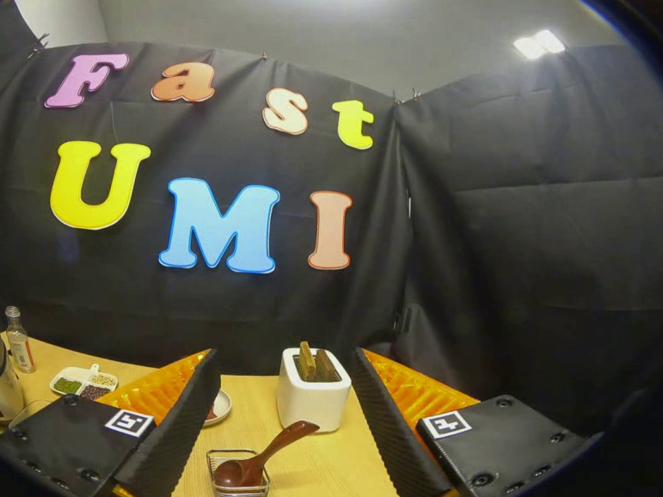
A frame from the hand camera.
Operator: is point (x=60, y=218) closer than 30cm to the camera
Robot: nope
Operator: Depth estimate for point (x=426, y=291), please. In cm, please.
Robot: 101.1cm
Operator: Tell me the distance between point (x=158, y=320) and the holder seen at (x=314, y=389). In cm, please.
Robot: 56.2cm
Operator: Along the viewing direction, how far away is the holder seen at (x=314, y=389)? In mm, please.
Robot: 443mm
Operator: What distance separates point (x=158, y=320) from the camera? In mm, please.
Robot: 706mm
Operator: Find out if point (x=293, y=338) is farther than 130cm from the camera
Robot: nope
